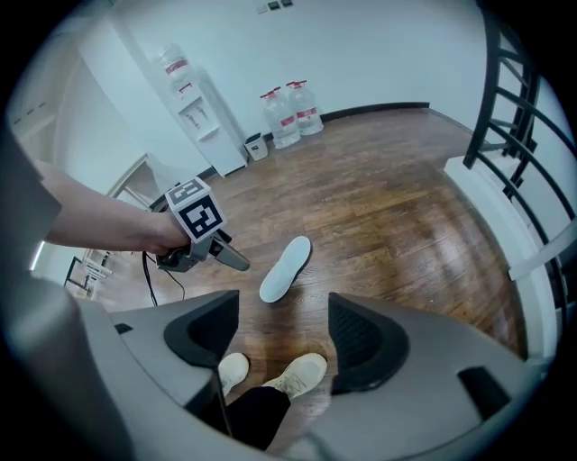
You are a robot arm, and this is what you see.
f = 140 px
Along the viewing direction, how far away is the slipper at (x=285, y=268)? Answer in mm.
574 millimeters
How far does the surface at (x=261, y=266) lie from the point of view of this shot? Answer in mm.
637 millimeters
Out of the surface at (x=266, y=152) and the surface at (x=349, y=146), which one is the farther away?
the surface at (x=266, y=152)
